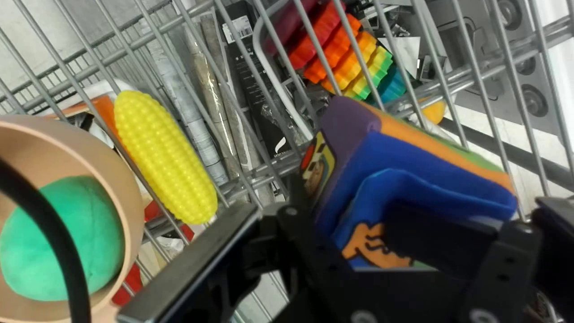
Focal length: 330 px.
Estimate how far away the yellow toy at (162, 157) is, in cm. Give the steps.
Actual span ≈ 3.2 cm
Opposite edges: (141, 172), (188, 140)
Span in pixels = √((188 − 141)² + (172 − 140)²) = 57 px
Depth = focal length × actual span / span in pixels = 330 × 3.2 / 57 = 18.5 cm
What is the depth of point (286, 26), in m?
0.54
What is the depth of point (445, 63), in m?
0.64
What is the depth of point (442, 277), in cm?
8.6
